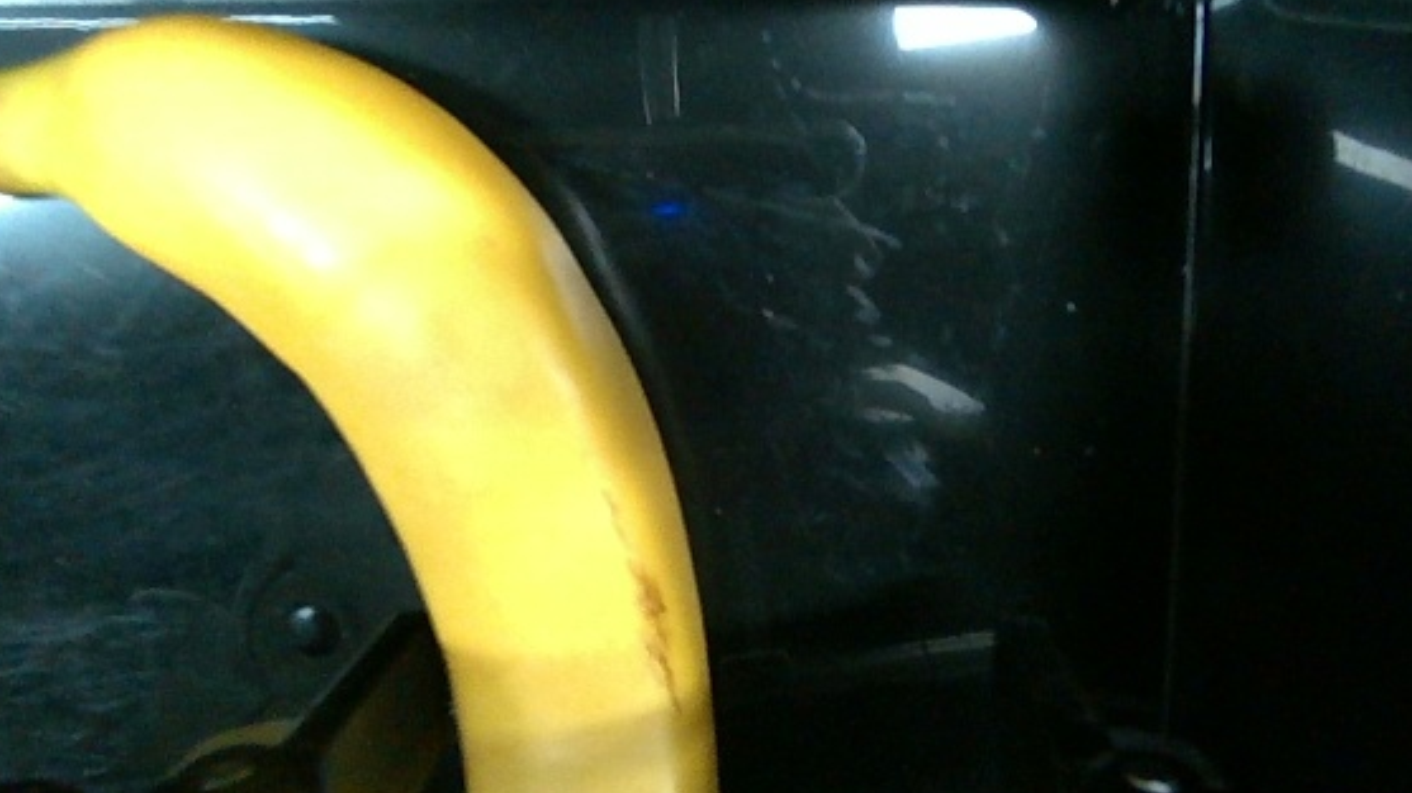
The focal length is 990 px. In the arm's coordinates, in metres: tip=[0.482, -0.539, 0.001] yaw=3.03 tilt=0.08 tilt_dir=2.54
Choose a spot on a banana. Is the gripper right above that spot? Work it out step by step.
Banana: at (510, 426)
Spot straight below the gripper: (719, 681)
Gap right in the picture ≈ -0.024 m
Gap up in the picture ≈ 0.053 m
Picture right, in the arm's axes = (cos(yaw), sin(yaw)) = (cos(3.03), sin(3.03)) = (-0.994, 0.111)
Picture up, in the arm's axes = (-sin(yaw), cos(yaw)) = (-0.111, -0.994)
Move = gap right * picture right + gap up * picture up = -0.024 * (-0.994, 0.111) + 0.053 * (-0.111, -0.994) = (0.018, -0.055) m
Target = tip + move = (0.482, -0.539) + (0.018, -0.055) = (0.500, -0.594) m
Distance to move = sqrt(0.018^2 + (-0.055)^2) = 0.058 m
Lined up (within 0.02 m)? 0.058 >= 0.02, so no
